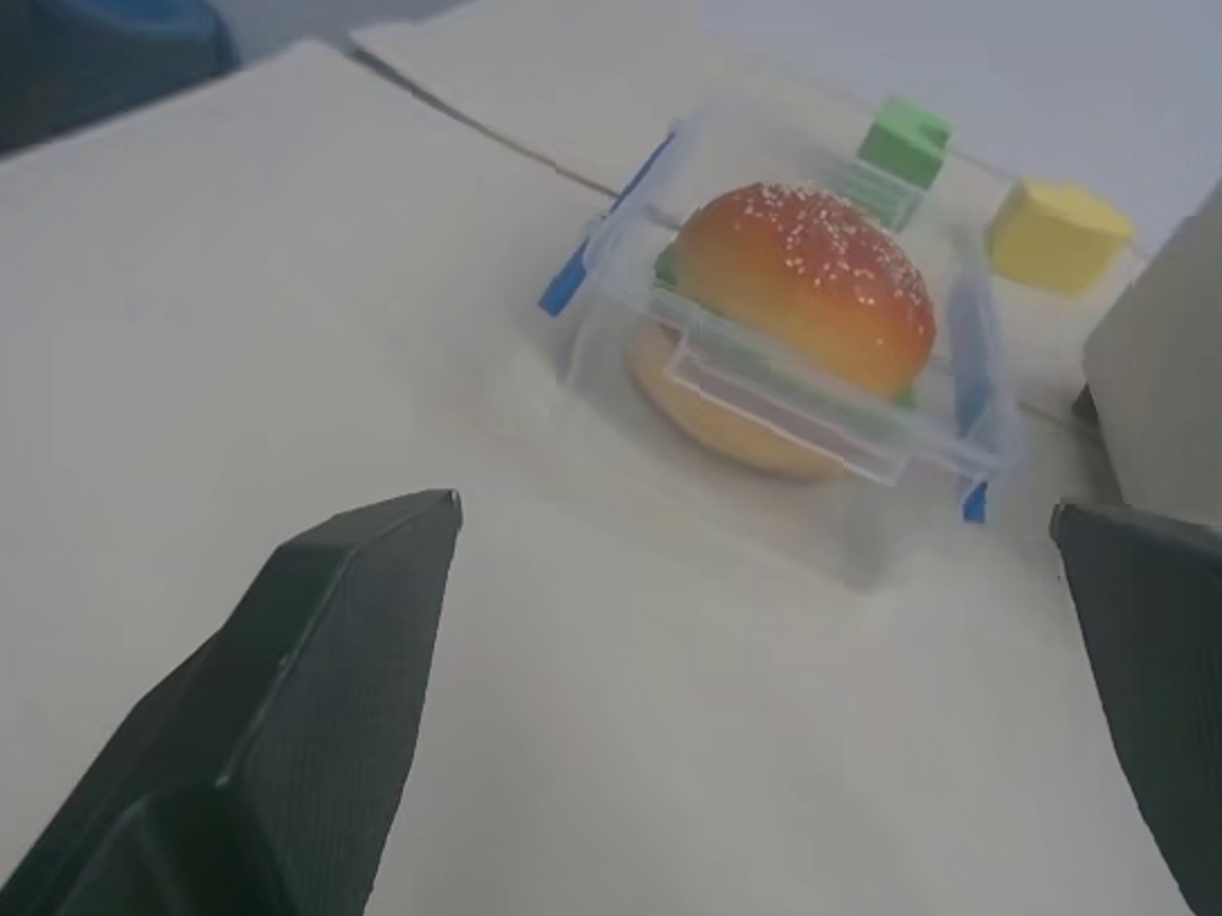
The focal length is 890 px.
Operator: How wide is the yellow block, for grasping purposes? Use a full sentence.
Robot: To grasp the yellow block, the gripper must open about 7.4 cm.
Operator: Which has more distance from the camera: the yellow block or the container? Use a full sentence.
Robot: Of the container and the yellow block, the one farther from the camera is the yellow block.
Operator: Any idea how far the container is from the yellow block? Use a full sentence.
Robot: A string stretched from the container to the yellow block would measure 30.5 cm.
